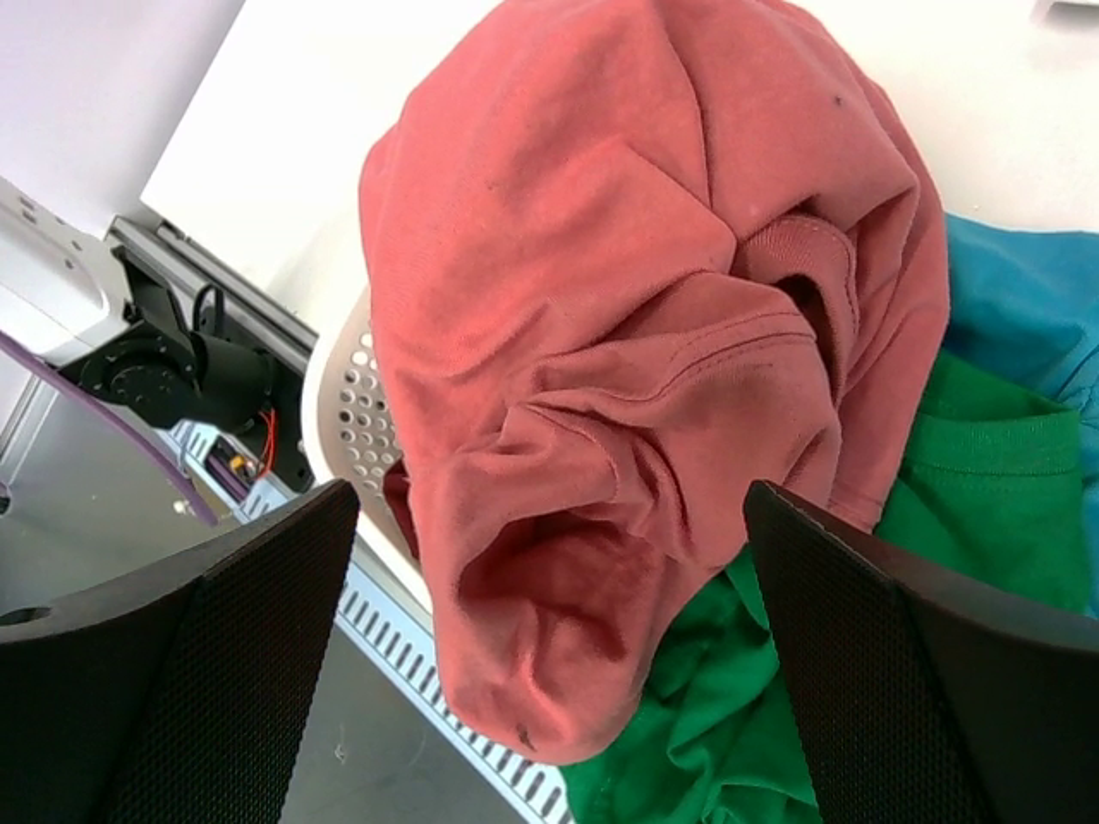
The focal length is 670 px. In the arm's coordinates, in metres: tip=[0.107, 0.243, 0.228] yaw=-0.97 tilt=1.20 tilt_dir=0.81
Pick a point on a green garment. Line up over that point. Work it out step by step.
Green garment: at (986, 498)
Where the gripper would land: (627, 511)
Gap right in the image ≈ 0.092 m
Gap up in the image ≈ 0.005 m
Image right, in the arm's axes = (cos(yaw), sin(yaw)) = (cos(-0.97), sin(-0.97)) = (0.565, -0.825)
Image up, in the arm's axes = (-sin(yaw), cos(yaw)) = (0.825, 0.565)
Move = gap right * image right + gap up * image up = 0.092 * (0.565, -0.825) + 0.005 * (0.825, 0.565) = (0.056, -0.073) m
Goal = tip + move = (0.107, 0.243) + (0.056, -0.073) = (0.163, 0.170) m
Length of the move = sqrt(0.056^2 + (-0.073)^2) = 0.092 m
Already lined up (within 0.02 m)? 0.092 >= 0.02, so no
